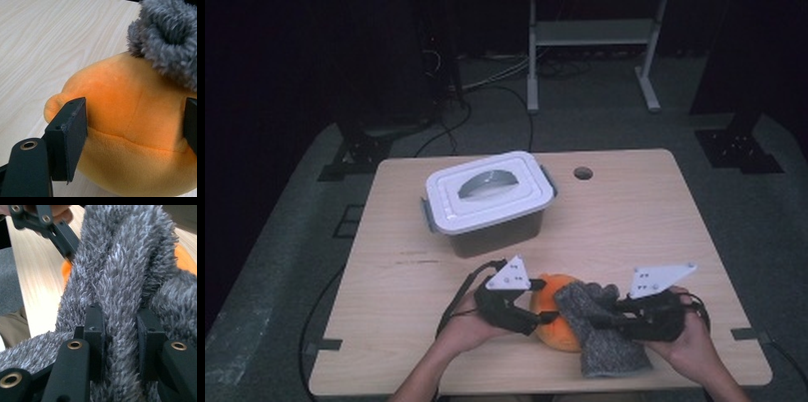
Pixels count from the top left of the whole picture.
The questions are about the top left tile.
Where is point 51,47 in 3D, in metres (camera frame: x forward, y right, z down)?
(0.304, -0.076, -0.085)

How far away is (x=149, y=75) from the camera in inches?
3.74

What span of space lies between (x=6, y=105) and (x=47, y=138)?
18.5 centimetres

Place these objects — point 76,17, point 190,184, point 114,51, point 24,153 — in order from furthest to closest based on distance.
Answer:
point 76,17
point 114,51
point 190,184
point 24,153

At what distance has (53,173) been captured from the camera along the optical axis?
0.07 metres

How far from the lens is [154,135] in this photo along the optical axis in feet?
0.29

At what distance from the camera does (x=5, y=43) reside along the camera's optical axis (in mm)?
314

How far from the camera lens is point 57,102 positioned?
0.12 meters

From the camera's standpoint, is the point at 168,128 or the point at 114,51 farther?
the point at 114,51

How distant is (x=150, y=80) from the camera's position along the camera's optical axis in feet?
0.31

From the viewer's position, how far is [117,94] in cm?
9.9

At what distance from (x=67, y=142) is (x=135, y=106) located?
41 mm

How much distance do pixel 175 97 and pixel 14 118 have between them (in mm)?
189

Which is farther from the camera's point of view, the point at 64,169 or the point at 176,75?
the point at 176,75

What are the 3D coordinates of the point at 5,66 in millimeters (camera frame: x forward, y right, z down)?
(277, -135, -46)

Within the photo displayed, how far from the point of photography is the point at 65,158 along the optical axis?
7.1 centimetres
